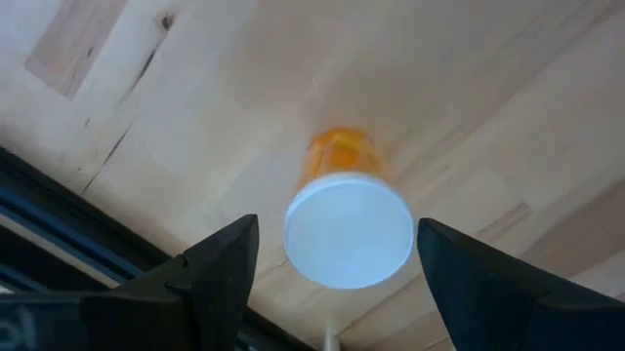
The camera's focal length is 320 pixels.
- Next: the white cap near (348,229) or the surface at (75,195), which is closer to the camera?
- Should be the white cap near (348,229).
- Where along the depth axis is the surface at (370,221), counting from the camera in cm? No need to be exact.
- Looks like 10 cm.
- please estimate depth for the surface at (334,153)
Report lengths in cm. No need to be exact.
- Around 14 cm.
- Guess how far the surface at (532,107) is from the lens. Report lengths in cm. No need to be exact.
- It's 15 cm away.
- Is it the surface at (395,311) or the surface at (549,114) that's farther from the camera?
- the surface at (395,311)
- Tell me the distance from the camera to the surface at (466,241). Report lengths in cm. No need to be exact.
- Depth: 9 cm.
